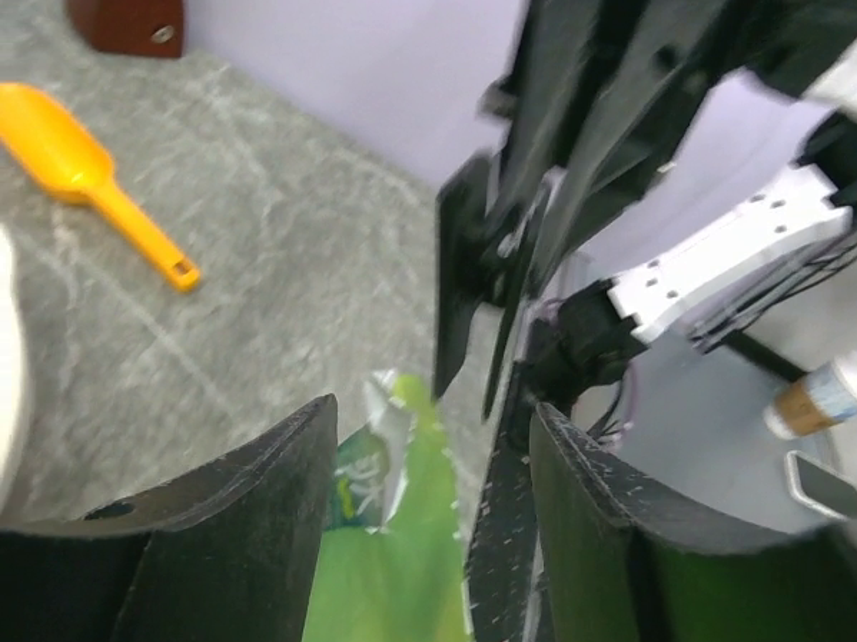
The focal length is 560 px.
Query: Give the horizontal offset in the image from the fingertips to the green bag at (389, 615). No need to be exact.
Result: Left 2 cm.
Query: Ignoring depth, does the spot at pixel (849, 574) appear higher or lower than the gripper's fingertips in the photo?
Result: Lower.
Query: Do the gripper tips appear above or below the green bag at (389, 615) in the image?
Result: Above.
